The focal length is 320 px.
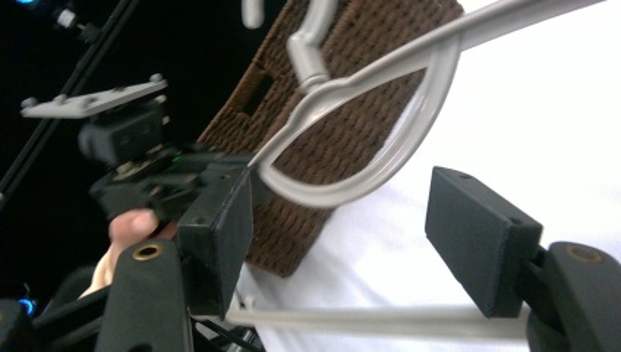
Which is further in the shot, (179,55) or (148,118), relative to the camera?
(179,55)

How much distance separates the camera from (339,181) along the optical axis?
1.166 feet

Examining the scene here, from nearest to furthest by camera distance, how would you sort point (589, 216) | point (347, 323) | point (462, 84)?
point (589, 216) < point (347, 323) < point (462, 84)

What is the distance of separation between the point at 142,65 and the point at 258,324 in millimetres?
971

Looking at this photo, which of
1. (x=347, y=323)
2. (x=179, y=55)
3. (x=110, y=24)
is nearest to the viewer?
(x=347, y=323)

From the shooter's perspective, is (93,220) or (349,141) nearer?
(349,141)

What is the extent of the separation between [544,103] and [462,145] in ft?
0.221

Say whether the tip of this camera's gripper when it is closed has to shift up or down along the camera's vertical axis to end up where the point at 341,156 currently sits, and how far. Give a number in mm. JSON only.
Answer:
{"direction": "up", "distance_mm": 28}

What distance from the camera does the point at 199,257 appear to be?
71 millimetres

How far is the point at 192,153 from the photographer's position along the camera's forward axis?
261 mm

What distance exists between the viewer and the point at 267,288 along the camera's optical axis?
1.297 feet

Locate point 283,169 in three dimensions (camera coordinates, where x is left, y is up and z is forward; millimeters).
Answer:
(27, 6, 327)

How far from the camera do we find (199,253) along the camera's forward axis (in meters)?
0.071

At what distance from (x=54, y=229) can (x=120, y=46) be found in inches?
25.17

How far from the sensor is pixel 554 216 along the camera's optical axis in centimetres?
20.8

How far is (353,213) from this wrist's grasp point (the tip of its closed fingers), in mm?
240

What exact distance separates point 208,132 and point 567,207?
1.562 feet

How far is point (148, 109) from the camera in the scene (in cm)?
23.0

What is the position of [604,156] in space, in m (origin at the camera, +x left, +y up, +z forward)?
(-0.190, 0.012, 0.204)

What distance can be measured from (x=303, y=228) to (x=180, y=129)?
3.051ft

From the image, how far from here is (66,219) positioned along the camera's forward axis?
41.47 inches

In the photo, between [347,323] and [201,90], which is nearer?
[347,323]

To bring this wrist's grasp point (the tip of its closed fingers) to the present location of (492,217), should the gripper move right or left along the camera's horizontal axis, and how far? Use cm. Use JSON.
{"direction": "right", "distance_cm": 3.3}

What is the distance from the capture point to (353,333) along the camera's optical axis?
27.6 cm

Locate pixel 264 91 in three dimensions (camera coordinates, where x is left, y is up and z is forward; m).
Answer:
(0.078, 0.144, 0.547)

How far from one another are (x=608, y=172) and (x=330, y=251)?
0.776ft

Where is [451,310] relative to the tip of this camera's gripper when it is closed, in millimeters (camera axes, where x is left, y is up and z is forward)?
(-92, -89, 112)
